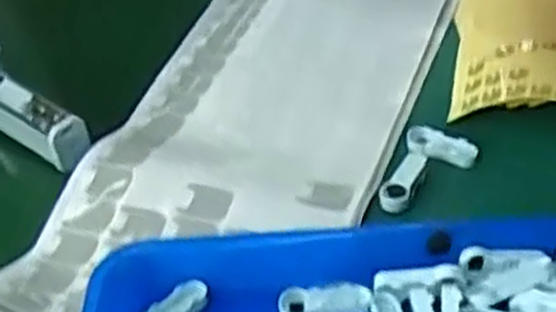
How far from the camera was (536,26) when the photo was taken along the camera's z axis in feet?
2.218

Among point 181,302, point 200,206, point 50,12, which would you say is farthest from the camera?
point 50,12

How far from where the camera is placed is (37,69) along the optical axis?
47.25 inches

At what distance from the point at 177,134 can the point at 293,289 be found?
0.620 feet

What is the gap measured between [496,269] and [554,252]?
34 mm

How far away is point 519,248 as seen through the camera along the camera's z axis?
48.0 cm

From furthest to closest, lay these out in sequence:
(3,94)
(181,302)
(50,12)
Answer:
(50,12)
(3,94)
(181,302)

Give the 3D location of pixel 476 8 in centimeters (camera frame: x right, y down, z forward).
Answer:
(16.2, -12.1, 70.4)

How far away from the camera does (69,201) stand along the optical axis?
57.3 centimetres

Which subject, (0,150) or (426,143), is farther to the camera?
(0,150)

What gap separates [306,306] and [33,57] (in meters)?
0.819

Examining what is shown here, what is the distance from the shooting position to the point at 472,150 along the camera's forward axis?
572mm

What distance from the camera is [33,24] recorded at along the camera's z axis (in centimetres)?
116.5

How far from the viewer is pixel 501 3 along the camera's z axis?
0.686 metres

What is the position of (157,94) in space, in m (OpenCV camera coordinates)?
(-0.091, -0.046, 0.662)

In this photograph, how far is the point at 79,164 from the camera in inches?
23.36

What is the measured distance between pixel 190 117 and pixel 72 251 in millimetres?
135

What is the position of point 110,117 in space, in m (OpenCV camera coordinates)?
(-0.245, -0.055, 1.282)

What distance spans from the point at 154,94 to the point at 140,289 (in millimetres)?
218

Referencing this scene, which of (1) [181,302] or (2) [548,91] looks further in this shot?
(2) [548,91]

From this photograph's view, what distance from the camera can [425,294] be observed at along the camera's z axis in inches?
18.41

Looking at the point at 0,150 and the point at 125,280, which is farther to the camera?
the point at 0,150

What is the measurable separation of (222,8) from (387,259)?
32.7 cm
